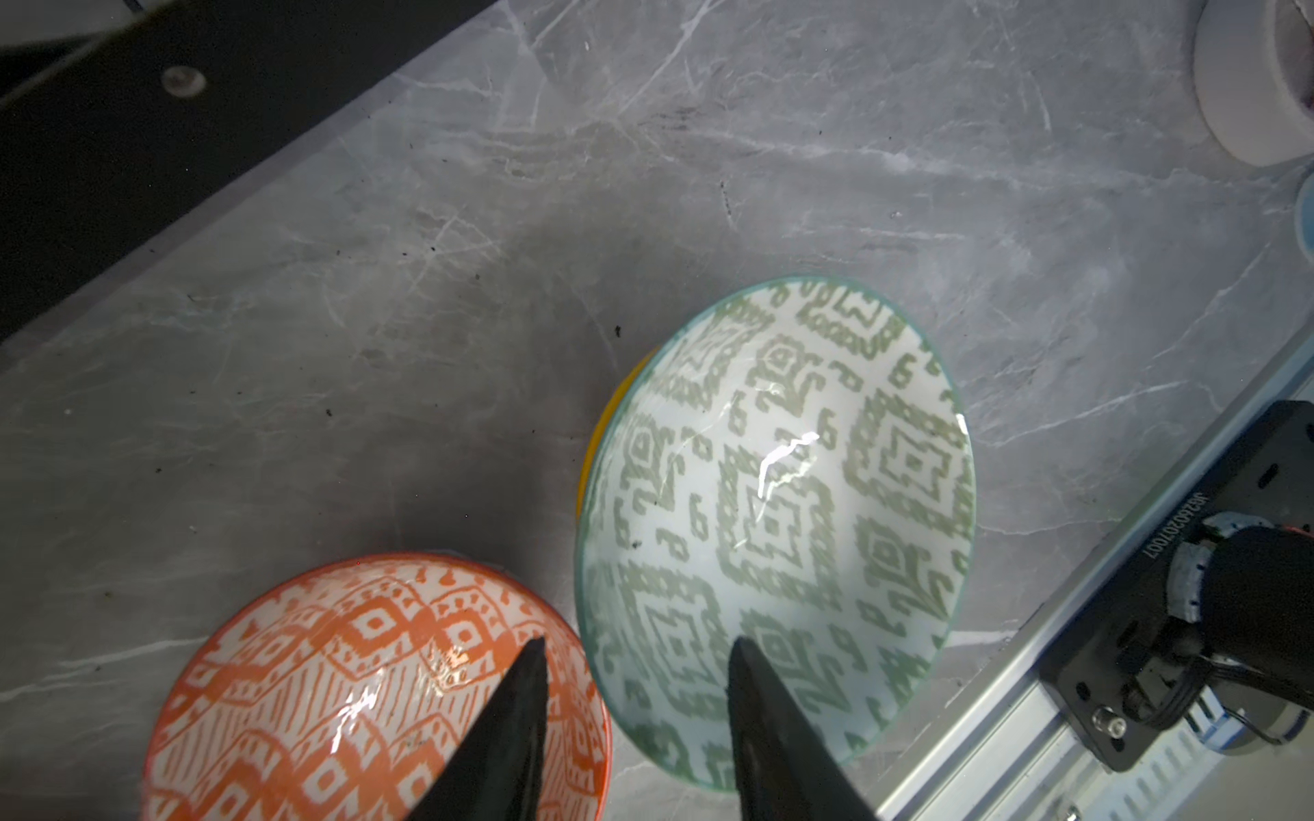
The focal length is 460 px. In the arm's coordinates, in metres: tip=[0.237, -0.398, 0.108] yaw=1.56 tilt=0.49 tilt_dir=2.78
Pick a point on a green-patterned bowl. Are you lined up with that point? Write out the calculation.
Green-patterned bowl: pixel (777, 514)
Where the gripper would land: (627, 636)
Gap right in the image ≈ 0.061 m
Gap up in the image ≈ 0.013 m
Image right, in the arm's axes = (cos(yaw), sin(yaw)) = (cos(1.56), sin(1.56)) = (0.011, 1.000)
Image up, in the arm's axes = (-sin(yaw), cos(yaw)) = (-1.000, 0.011)
Move = gap right × image right + gap up × image up = 0.061 × (0.011, 1.000) + 0.013 × (-1.000, 0.011) = (-0.012, 0.061) m
New position = tip + move = (0.237, -0.398) + (-0.012, 0.061) = (0.225, -0.337) m
Length of the move = √((-0.012)² + 0.061²) = 0.062 m
Lined up (within 0.02 m)? 0.062 ≥ 0.02, so no
